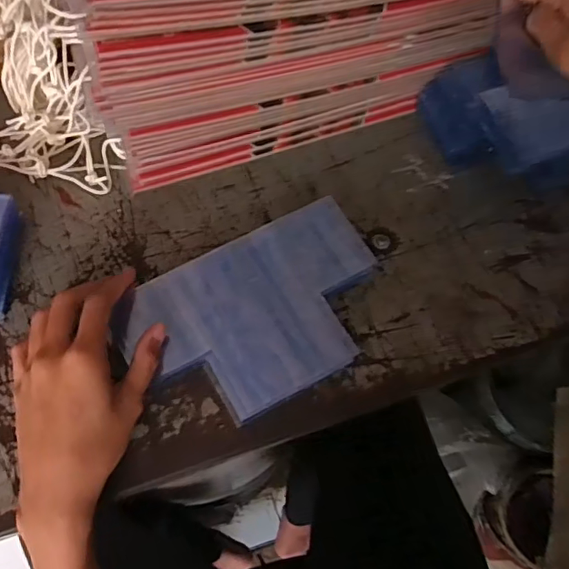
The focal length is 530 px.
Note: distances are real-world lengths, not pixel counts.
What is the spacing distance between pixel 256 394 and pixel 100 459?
99 mm

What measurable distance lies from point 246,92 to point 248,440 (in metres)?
0.23

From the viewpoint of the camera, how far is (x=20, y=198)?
1.239ft

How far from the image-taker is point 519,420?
102.3 centimetres

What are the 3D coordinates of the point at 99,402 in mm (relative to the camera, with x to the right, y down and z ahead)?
(-101, 64, 273)

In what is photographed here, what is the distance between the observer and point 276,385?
0.32 meters

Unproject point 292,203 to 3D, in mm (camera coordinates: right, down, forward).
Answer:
(2, -59, 398)

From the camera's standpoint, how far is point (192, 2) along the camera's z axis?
0.31 m

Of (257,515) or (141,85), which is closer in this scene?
(141,85)

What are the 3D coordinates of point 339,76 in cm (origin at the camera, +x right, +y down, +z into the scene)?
(3.4, -14.5, 38.9)

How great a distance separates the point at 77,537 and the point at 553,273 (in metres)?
0.34

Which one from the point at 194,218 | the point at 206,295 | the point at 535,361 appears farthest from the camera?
the point at 535,361

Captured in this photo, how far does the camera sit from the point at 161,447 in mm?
308

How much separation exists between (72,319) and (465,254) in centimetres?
26.8

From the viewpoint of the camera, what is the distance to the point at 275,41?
35.1cm

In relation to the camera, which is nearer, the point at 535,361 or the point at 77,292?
the point at 77,292

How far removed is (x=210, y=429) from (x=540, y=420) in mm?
841

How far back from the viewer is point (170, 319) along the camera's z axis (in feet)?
1.11

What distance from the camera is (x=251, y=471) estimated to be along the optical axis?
832 millimetres

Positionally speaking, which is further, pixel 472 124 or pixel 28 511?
pixel 472 124

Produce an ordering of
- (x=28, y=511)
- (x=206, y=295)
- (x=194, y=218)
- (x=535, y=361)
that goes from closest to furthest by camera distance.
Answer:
(x=28, y=511), (x=206, y=295), (x=194, y=218), (x=535, y=361)

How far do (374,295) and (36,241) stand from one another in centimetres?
23.9

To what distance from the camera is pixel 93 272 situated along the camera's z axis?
354 mm
